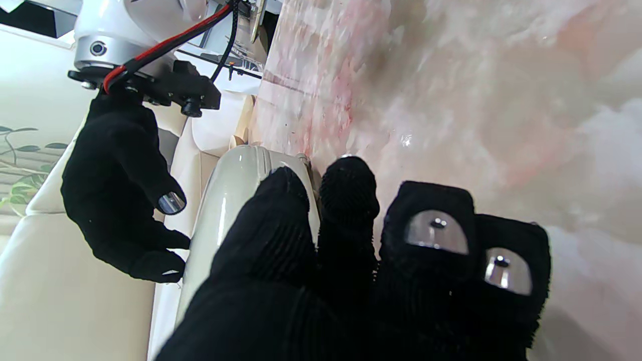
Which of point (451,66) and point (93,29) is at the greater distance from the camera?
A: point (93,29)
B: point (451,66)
A: point (93,29)
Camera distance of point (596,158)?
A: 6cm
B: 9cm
B: 9cm
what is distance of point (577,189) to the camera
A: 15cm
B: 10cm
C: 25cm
B: 10cm
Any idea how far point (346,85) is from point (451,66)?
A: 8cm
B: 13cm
B: 13cm
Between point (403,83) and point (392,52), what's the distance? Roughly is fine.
4cm
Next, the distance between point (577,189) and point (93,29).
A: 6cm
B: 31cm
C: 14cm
B: 31cm
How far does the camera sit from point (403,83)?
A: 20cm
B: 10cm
A: 20cm
